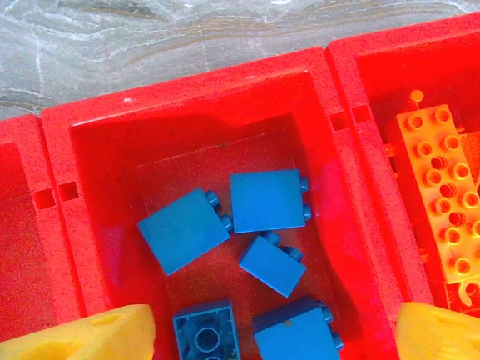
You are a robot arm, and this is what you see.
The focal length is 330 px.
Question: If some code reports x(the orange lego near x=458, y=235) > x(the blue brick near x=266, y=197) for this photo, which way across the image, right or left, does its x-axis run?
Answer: right

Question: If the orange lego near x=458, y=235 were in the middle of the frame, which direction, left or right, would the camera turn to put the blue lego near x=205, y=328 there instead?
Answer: left

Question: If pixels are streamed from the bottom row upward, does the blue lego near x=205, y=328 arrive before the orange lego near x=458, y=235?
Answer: yes

